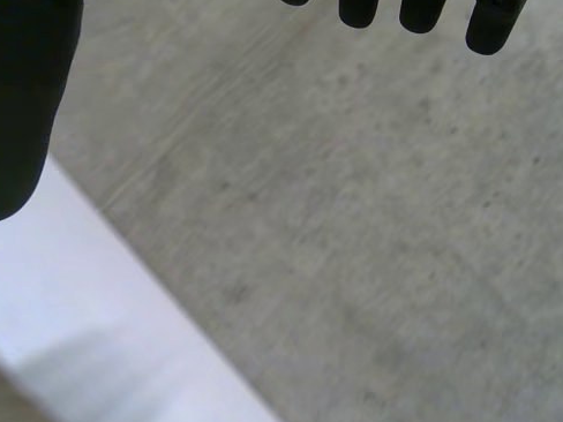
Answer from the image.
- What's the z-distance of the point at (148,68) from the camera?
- 60.2 cm.
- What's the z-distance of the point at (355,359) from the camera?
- 55.1 cm.
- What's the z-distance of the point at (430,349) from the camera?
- 53.6 cm.
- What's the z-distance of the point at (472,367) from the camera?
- 52.7 cm.
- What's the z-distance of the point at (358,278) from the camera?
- 55.3 cm.
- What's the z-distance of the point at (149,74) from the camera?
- 60.2 cm.
